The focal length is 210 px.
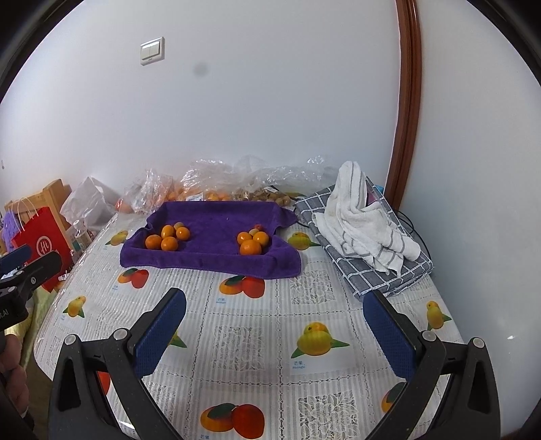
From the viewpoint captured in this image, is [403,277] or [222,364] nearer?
[222,364]

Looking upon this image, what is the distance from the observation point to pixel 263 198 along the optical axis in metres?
0.582

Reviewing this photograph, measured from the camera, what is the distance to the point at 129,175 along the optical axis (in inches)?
24.84

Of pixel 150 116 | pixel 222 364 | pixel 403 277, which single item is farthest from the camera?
pixel 150 116

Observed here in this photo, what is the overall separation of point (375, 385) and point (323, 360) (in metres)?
0.089

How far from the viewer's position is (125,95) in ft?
1.497

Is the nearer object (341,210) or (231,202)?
(341,210)

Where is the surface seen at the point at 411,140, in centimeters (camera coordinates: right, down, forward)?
(43.0, -28.1, 50.9)

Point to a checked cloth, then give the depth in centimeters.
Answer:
(369, 271), 36.3 centimeters

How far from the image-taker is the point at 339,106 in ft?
1.702

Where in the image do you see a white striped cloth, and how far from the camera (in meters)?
(362, 220), 0.386 meters

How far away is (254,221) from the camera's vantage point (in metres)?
0.524

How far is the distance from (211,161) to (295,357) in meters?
0.544

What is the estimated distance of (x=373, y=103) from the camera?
1.648 ft

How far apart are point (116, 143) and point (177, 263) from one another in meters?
0.570

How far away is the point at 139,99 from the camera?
47.5cm

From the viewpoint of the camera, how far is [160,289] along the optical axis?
34.8 cm

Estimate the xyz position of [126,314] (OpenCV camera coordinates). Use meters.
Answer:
(-0.275, 0.156, 0.290)

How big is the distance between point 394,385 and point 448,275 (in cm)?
34.7
